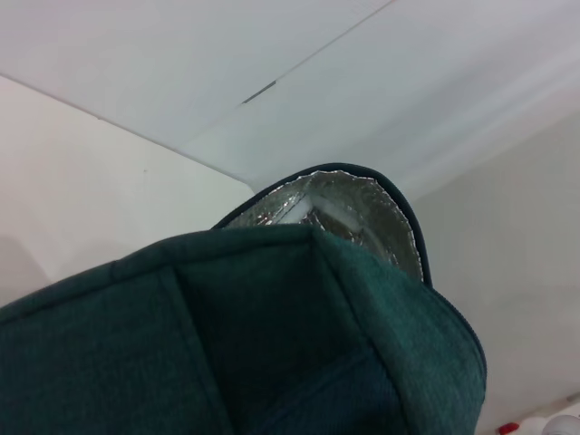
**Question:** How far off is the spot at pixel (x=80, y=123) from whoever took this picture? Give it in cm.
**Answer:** 49.1 centimetres.

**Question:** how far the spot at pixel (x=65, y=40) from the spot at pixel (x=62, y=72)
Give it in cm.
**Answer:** Around 3.7 centimetres.

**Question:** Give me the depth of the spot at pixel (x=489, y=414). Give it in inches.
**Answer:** Around 64.7 inches.

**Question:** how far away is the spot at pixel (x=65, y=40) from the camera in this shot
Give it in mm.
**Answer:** About 416 millimetres from the camera.

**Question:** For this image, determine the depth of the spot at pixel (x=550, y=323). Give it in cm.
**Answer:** Depth: 160.7 centimetres.

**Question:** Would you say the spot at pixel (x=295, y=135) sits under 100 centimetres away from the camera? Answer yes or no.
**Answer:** yes

